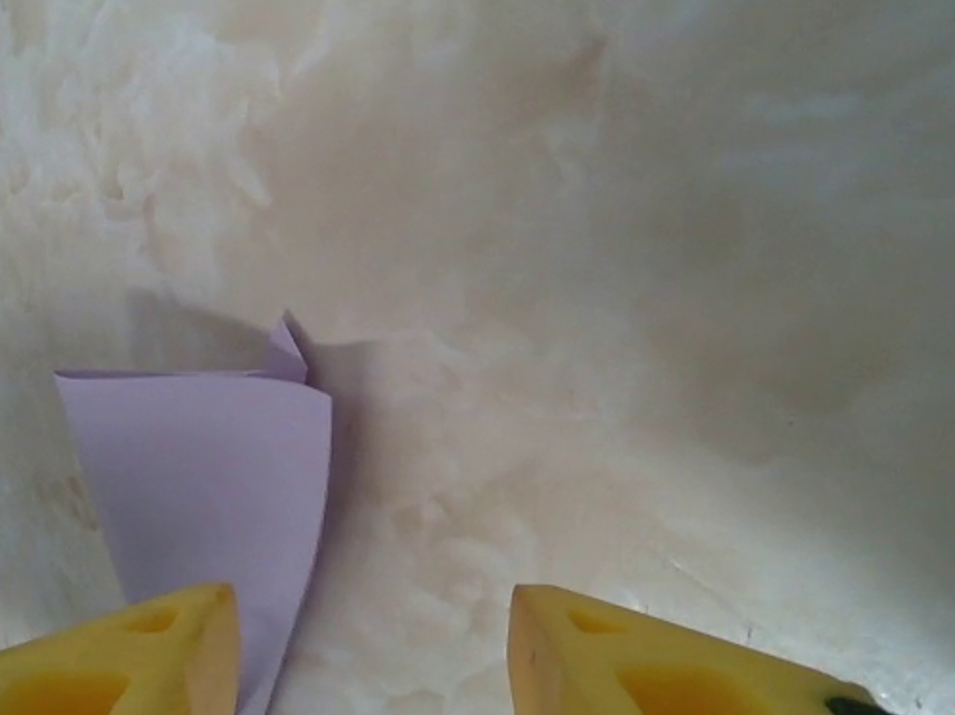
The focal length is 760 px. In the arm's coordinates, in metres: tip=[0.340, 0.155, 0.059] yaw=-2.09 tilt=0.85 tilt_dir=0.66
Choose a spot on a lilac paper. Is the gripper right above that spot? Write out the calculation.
Lilac paper: at (206, 464)
Spot straight below the gripper: (582, 516)
Offset right in the picture ≈ -0.090 m
Offset up in the picture ≈ -0.009 m, ignoring height (the point only appears above the landing spot because of the viewpoint)
Picture right, in the arm's axes = (cos(yaw), sin(yaw)) = (cos(-2.09), sin(-2.09)) = (-0.496, -0.868)
Picture up, in the arm's axes = (-sin(yaw), cos(yaw)) = (0.868, -0.496)
Move = offset right · picture right + offset up · picture up = -0.090 · (-0.496, -0.868) + (-0.009) · (0.868, -0.496) = (0.037, 0.083) m
Target = tip + move = (0.340, 0.155) + (0.037, 0.083) = (0.377, 0.238) m
Length of the move = √(0.037² + 0.083²) = 0.091 m
Lined up (within 0.02 m)? 0.091 ≥ 0.02, so no
